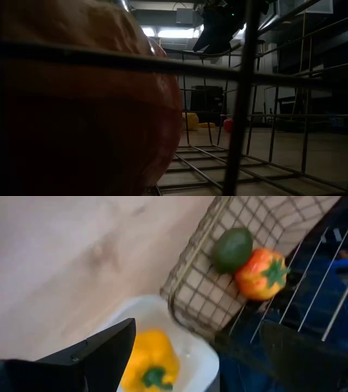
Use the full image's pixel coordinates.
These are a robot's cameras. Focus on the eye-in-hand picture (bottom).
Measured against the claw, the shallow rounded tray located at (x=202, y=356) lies right.
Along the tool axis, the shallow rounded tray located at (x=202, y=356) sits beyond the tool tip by 15.6 cm.
